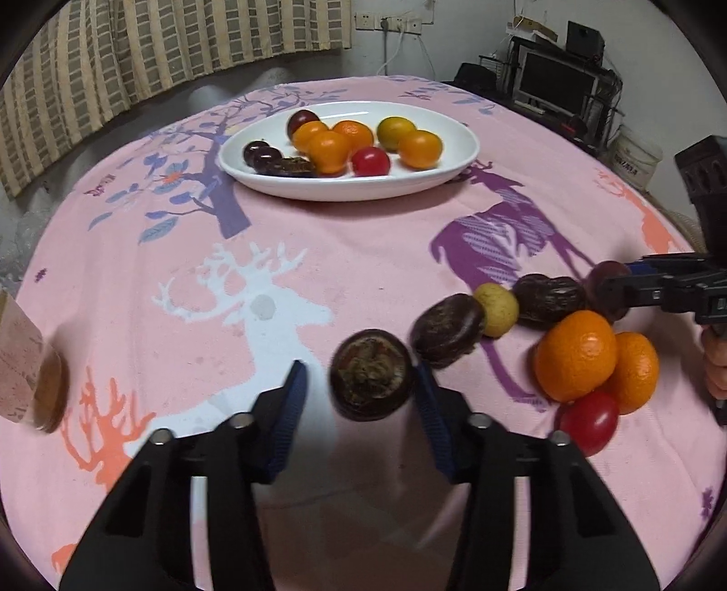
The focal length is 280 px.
- Would the left-right distance between the small yellow-green fruit located at (498, 309) and the shrivelled brown passion fruit located at (371, 374) start shrinking if the small yellow-green fruit located at (498, 309) rolled toward the right of the picture?
- no
- From the camera's view, is the claim 'the shrivelled brown passion fruit located at (371, 374) is not right of the small yellow-green fruit located at (498, 309)' mistaken?
- no
